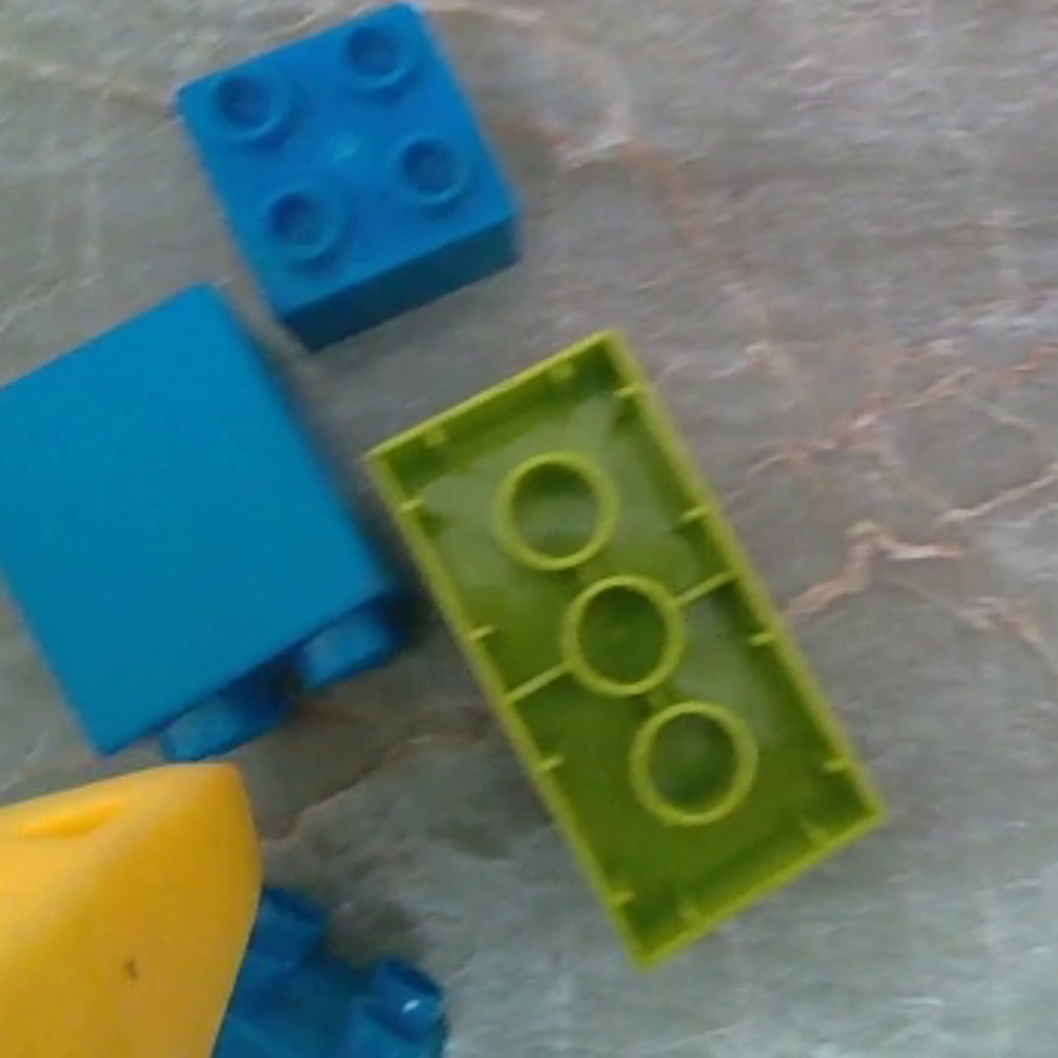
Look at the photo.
At full length, the blue lego at (x=159, y=513) measures close to 4.5 centimetres.
To fit around the smooth-sided blue plastic brick at (x=341, y=143), the fingers should spread 3.1 centimetres.
The width of the blue lego at (x=159, y=513) is 3.2 centimetres.
The depth of the blue lego at (x=159, y=513) is 12.0 centimetres.
From the lens, the lime green brick at (x=683, y=750) is about 13.5 centimetres away.
